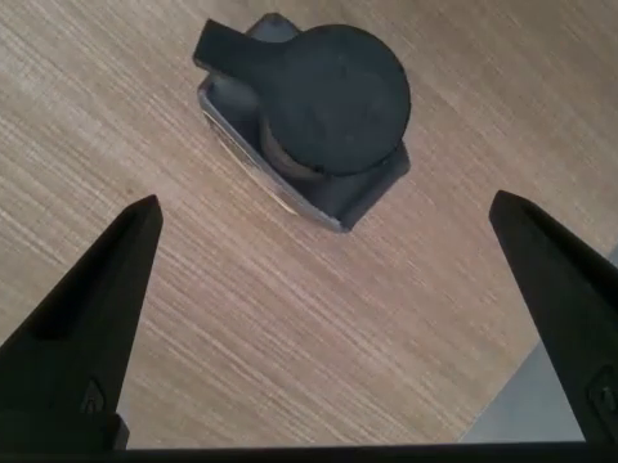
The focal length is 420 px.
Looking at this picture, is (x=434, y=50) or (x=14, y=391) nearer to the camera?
(x=14, y=391)

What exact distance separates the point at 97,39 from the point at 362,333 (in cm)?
19.1

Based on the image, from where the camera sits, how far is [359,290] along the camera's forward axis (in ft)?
0.72

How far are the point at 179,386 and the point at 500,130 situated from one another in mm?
210

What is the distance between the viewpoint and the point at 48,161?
18.5 centimetres

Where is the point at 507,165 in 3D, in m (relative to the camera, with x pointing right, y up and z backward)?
(0.105, 0.035, -0.226)

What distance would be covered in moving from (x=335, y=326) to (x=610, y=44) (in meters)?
0.21

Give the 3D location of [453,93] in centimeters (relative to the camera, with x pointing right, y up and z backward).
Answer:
(7.3, 7.0, -21.6)

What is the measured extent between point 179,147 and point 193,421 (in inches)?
5.39

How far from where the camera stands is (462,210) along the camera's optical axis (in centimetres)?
22.5

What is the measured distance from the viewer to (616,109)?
9.19 inches

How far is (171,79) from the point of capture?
0.19 meters

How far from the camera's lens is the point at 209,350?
20.8 centimetres

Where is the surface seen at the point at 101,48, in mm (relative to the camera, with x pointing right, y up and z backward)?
(-94, 83, -185)

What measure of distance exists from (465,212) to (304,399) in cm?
13.0

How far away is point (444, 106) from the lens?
215 millimetres

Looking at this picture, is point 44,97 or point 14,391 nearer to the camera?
point 14,391

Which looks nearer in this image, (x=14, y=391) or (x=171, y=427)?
(x=14, y=391)

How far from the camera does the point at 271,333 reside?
213 mm

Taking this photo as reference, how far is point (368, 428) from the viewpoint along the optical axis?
229 millimetres

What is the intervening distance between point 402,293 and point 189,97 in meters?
0.15
